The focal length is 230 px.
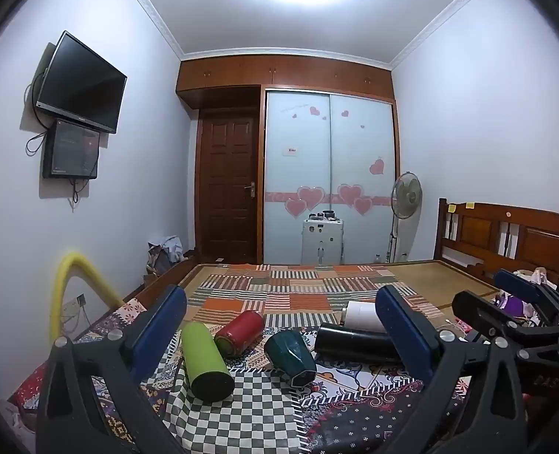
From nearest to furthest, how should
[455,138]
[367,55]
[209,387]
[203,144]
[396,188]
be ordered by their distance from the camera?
[209,387] < [455,138] < [396,188] < [367,55] < [203,144]

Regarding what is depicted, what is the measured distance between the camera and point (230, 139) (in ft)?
9.162

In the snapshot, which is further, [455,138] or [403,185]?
[403,185]

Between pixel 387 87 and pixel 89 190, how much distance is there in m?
3.066

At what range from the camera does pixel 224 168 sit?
2846 mm

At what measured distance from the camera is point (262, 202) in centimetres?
231.6

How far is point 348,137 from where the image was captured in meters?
2.229

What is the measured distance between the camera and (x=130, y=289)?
4.870 ft

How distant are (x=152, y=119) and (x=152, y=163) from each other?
421 mm

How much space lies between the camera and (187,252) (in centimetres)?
288.3

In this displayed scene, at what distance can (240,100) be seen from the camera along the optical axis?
8.201ft

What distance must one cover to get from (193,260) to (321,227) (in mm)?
1112

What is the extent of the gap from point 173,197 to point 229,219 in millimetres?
813

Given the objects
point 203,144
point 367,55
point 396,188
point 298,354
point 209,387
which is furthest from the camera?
point 203,144

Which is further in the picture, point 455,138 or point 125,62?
point 455,138

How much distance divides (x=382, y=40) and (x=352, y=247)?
2.326m

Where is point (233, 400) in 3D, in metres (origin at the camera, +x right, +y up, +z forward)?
(-0.069, -0.260, 0.261)

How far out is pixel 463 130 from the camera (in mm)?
1169

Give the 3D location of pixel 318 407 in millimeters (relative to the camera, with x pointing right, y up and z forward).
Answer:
(56, -261, 248)

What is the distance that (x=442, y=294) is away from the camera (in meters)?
0.952

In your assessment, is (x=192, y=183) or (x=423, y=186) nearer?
(x=423, y=186)

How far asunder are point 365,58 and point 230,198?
248.9 centimetres

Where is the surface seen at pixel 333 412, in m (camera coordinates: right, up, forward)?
(0.075, -0.262, 0.234)
